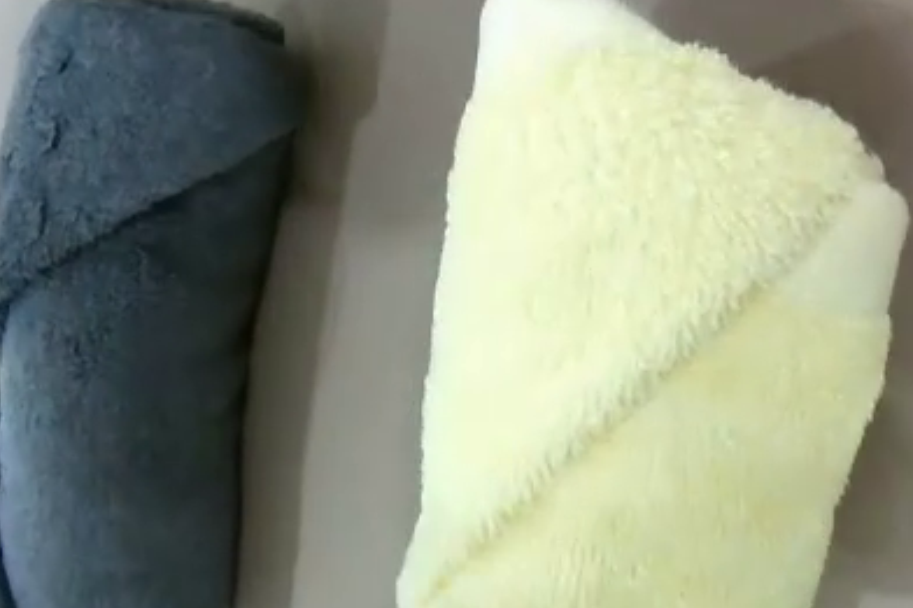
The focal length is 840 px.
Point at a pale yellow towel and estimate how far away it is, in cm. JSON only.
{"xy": [634, 462], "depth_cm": 12.0}
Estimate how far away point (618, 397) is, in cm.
11.7
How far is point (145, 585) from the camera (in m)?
0.21
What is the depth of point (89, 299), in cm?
18.5
